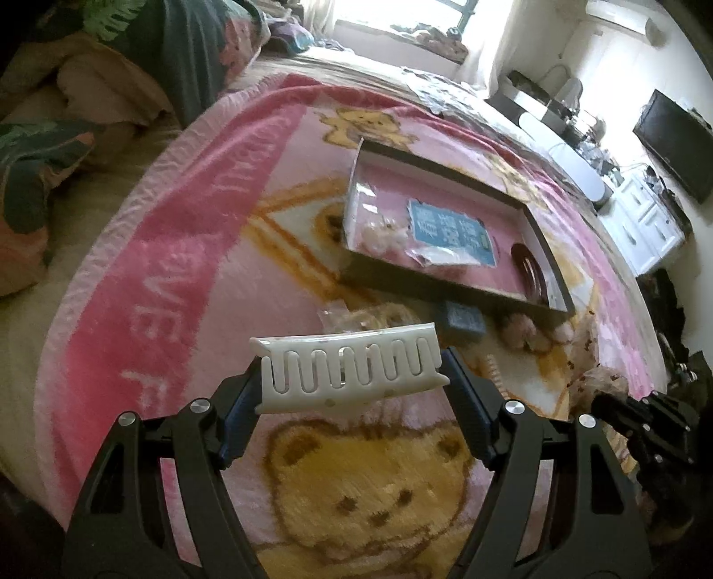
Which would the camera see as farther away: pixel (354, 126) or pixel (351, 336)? pixel (354, 126)
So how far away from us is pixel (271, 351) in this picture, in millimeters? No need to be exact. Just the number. 89
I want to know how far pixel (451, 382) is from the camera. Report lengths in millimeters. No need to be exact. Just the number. 97
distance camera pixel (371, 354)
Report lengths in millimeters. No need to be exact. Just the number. 97
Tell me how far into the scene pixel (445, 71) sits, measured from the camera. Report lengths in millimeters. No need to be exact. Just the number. 2056
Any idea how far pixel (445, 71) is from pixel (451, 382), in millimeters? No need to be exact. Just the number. 3069
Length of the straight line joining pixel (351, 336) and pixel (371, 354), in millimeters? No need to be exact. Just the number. 10
